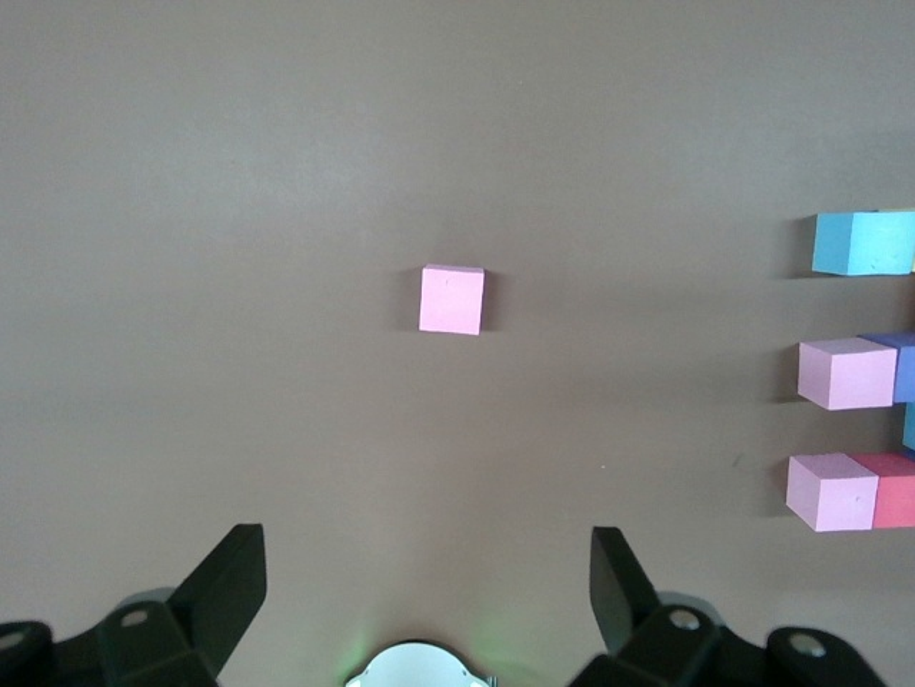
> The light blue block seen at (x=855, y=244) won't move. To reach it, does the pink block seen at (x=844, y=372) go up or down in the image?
up
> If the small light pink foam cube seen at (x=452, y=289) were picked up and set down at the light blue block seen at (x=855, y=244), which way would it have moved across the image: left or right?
right
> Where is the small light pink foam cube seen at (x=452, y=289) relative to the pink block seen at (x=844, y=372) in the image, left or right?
left
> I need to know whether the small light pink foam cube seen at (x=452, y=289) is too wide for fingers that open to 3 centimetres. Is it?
yes
